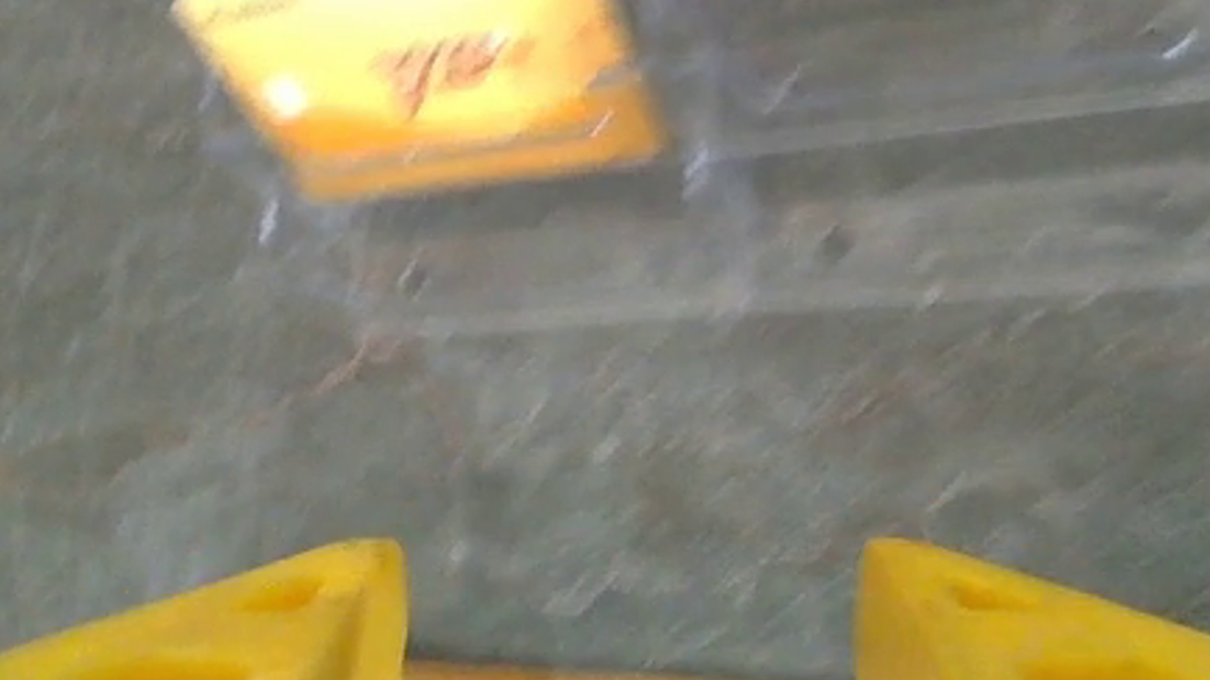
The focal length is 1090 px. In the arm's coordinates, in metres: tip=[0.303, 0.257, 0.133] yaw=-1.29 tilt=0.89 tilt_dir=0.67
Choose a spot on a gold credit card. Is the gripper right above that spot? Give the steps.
Gold credit card: pixel (441, 54)
Where the gripper would land: (913, 584)
Offset right in the image ≈ -0.068 m
Offset up in the image ≈ 0.093 m
Image right, in the arm's axes = (cos(yaw), sin(yaw)) = (cos(-1.29), sin(-1.29)) = (0.277, -0.961)
Image up, in the arm's axes = (-sin(yaw), cos(yaw)) = (0.961, 0.277)
Move = offset right * image right + offset up * image up = -0.068 * (0.277, -0.961) + 0.093 * (0.961, 0.277) = (0.071, 0.091) m
New position = tip + move = (0.303, 0.257) + (0.071, 0.091) = (0.374, 0.348) m
Length of the move = sqrt(0.071^2 + 0.091^2) = 0.115 m
Lined up (within 0.02 m)? 0.115 >= 0.02, so no
